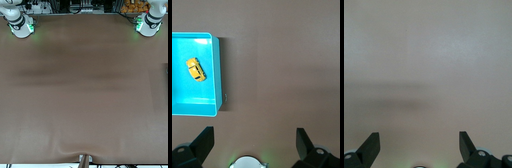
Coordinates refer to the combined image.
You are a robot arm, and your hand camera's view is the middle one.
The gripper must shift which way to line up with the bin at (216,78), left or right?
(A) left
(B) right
A
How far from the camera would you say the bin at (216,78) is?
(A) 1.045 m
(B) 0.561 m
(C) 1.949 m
B
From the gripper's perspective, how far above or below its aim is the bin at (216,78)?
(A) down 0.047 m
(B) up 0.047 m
B
